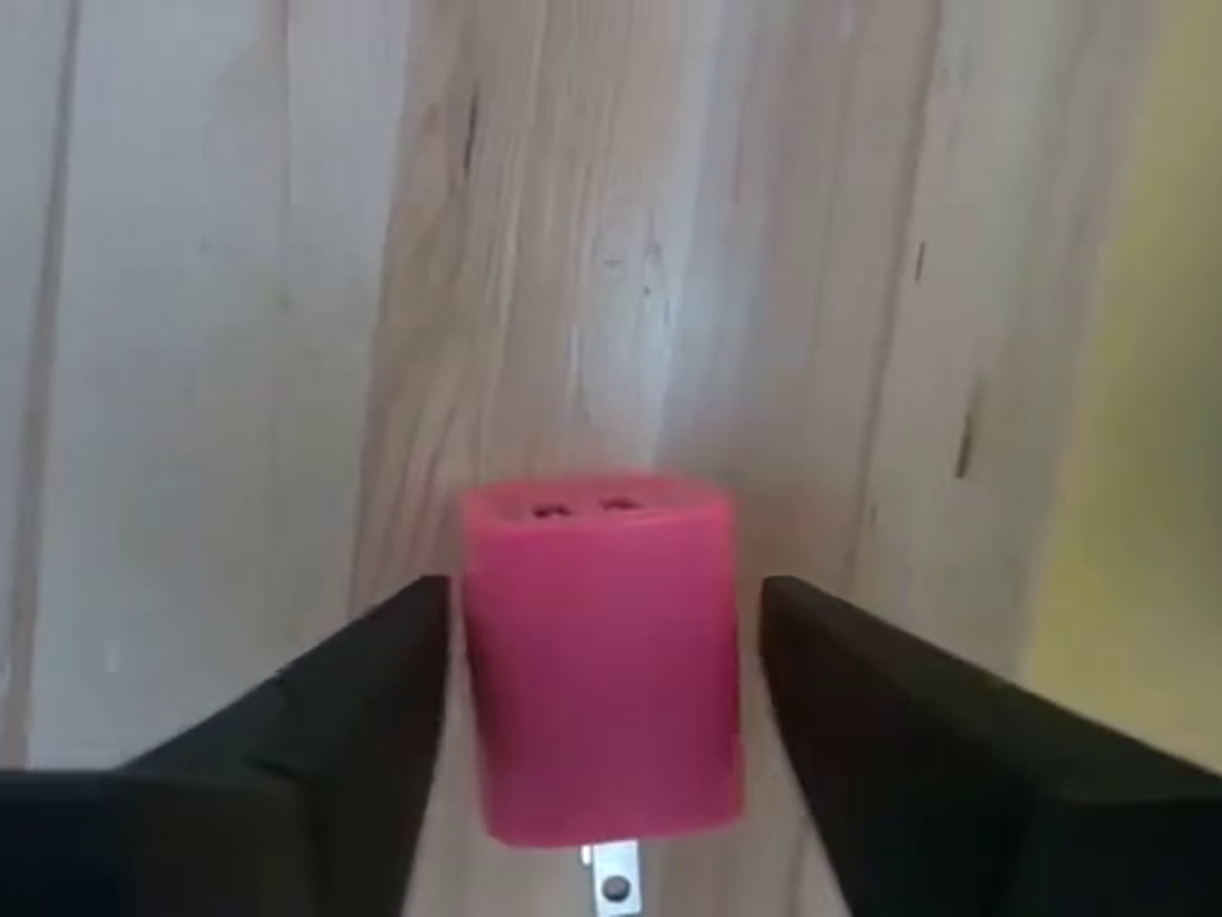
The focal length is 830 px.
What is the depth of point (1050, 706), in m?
0.070
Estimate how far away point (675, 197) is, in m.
0.122
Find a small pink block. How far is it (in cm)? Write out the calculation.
Pixel: (602, 648)
Edge pixels: (469, 663), (738, 656)
Apparent span = sqrt((738 - 469)^2 + (663 - 656)^2) = 269 px
Real span ≈ 3.2 cm
Depth = focal length * real span / apparent span = 830 * 3.2 / 269 = 9.9 cm
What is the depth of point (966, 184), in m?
0.126
